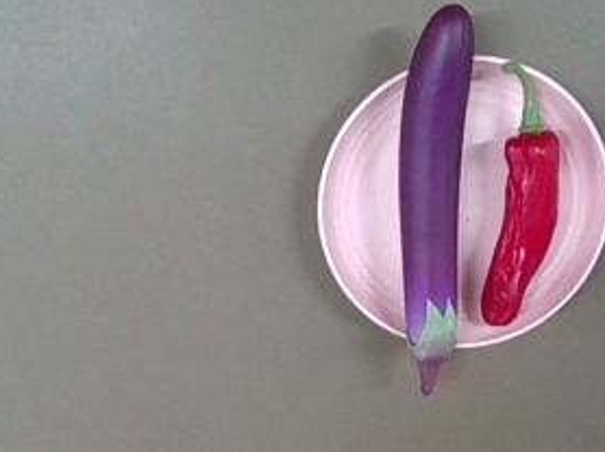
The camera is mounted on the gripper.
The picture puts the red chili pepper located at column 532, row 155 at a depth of 54.0 cm.
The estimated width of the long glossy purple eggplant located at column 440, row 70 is 3.6 cm.
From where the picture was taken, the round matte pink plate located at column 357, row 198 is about 58.4 cm away.
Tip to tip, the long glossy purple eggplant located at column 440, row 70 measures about 23.3 cm.
